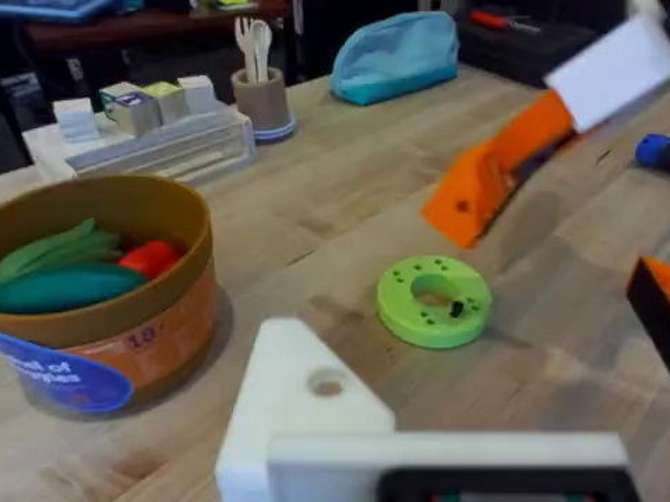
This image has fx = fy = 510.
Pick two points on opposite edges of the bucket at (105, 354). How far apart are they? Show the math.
Actual span ≈ 15.2 cm
Opposite edges: (73, 180), (92, 412)
Span in pixels = √((92 - 73)² + (412 - 180)²) = 233 px
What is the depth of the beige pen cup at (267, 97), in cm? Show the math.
Actual span ≈ 5.5 cm
Opposite edges: (237, 103), (285, 95)
Span in pixels = √((285 - 237)² + (103 - 95)²) = 49 px
Distance from the camera = focal length × actual span / span in pixels = 510 × 5.5 / 49 = 57.2 cm
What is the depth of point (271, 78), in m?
0.607
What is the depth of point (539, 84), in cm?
78.0
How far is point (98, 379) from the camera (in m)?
0.284
